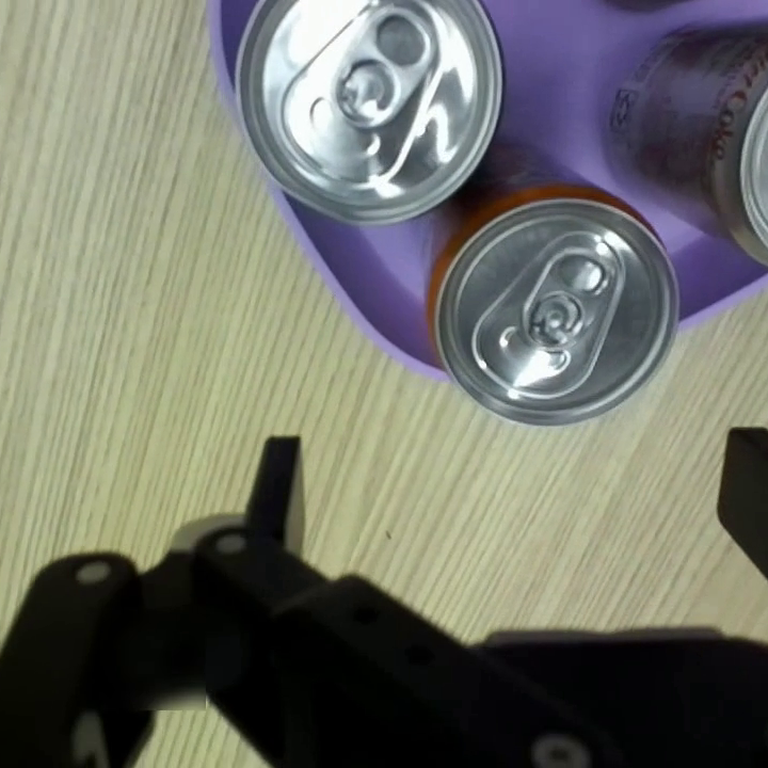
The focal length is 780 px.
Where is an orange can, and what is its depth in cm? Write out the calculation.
Position in the image: (552, 305)
Opposite edges: (485, 405), (604, 192)
Span in the image = √((604 - 485)² + (405 - 192)²) = 244 px
Actual span ≈ 5.2 cm
Depth = focal length × actual span / span in the image = 780 × 5.2 / 244 = 16.6 cm
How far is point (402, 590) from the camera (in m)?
0.33
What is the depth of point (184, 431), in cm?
30.7
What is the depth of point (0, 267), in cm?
28.6
